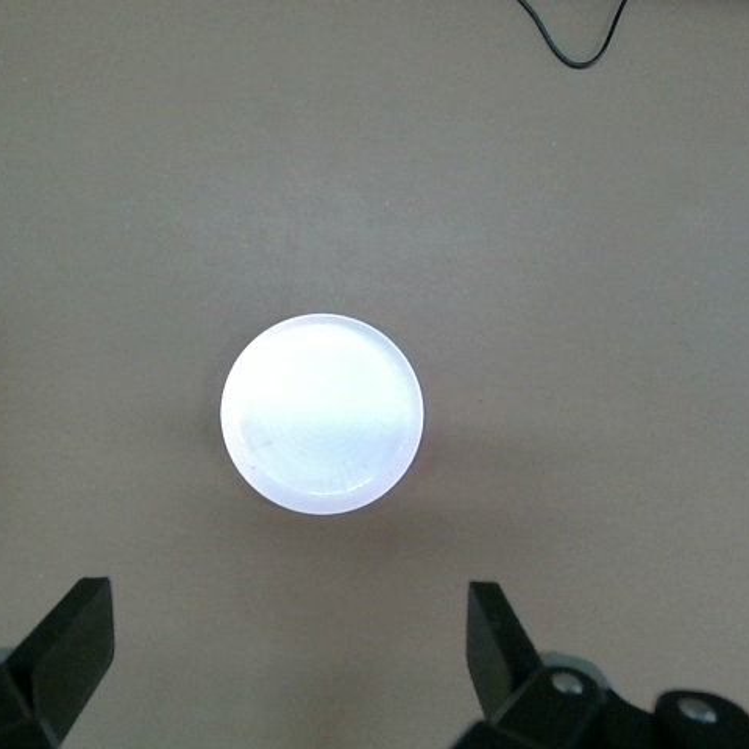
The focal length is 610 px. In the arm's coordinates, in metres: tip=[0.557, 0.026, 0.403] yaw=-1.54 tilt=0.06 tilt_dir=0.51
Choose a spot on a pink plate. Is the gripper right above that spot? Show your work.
Pink plate: pixel (322, 412)
Where the gripper would land: (333, 413)
Offset right in the image ≈ -0.011 m
Offset up in the image ≈ 0.001 m
Image right, in the arm's axes = (cos(yaw), sin(yaw)) = (cos(-1.54), sin(-1.54)) = (0.031, -1.000)
Image up, in the arm's axes = (-sin(yaw), cos(yaw)) = (1.000, 0.031)
Move = offset right × image right + offset up × image up = -0.011 × (0.031, -1.000) + 0.001 × (1.000, 0.031) = (0.001, 0.011) m
New position = tip + move = (0.557, 0.026) + (0.001, 0.011) = (0.558, 0.037) m
Length of the move = √(0.001² + 0.011²) = 0.011 m
Lined up (within 0.02 m)? 0.011 < 0.02, so yes
